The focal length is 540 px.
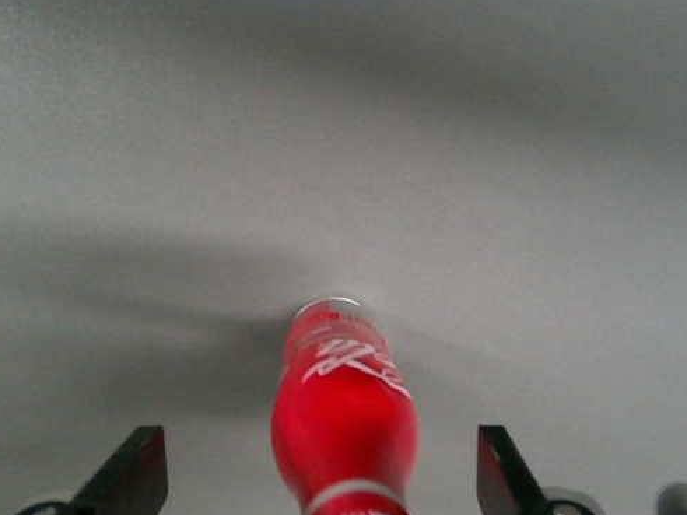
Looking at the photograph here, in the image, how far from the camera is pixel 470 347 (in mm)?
290

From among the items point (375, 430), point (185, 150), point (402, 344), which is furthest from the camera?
point (402, 344)

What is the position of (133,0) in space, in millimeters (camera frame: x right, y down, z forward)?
(-99, -122, 253)

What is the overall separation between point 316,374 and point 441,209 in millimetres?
138

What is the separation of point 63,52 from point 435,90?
0.18m

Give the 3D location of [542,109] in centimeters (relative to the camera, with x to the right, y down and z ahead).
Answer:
(10.3, -7.6, 27.5)

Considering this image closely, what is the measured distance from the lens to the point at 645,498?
31.2 cm

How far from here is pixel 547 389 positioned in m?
0.30

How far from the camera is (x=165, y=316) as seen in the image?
0.902 ft

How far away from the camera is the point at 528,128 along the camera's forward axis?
0.28 meters

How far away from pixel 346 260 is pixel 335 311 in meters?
0.04

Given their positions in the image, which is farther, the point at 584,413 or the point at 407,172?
the point at 584,413

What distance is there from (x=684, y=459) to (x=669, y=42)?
234 mm

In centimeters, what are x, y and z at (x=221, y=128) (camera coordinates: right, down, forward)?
(-6.0, -6.4, 26.5)

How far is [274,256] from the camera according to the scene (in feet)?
0.90

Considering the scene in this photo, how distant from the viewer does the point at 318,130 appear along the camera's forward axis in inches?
10.56

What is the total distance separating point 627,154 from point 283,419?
0.756 ft

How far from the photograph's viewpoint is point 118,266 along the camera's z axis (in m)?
0.27

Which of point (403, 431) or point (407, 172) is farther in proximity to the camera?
point (407, 172)

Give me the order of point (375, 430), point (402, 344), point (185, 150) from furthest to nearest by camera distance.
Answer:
1. point (402, 344)
2. point (185, 150)
3. point (375, 430)

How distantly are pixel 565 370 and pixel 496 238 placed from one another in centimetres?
8.5

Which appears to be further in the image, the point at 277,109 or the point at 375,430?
the point at 277,109

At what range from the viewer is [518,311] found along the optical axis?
0.950 feet
